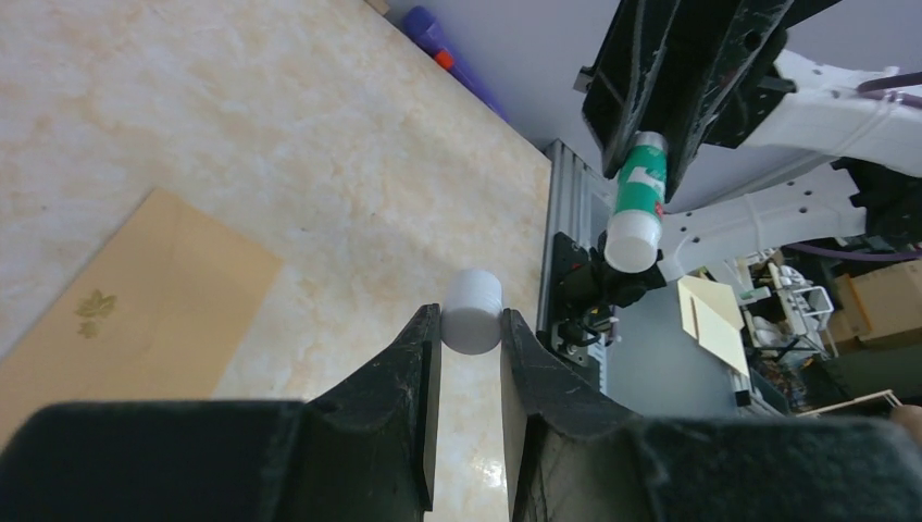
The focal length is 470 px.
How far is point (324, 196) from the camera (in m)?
0.465
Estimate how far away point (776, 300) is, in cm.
288.8
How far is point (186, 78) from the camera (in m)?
0.419
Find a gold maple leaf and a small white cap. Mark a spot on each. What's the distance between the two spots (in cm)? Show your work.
Gold maple leaf: pixel (94, 307), depth: about 30.8 cm
Small white cap: pixel (472, 307), depth: about 13.9 cm
Gap across the image: about 25.0 cm
Depth gap = 30.8 - 13.9 = 16.9 cm
Total distance = sqrt(gap across the image^2 + depth gap^2) = sqrt(25.0^2 + 16.9^2) = 30.2 cm
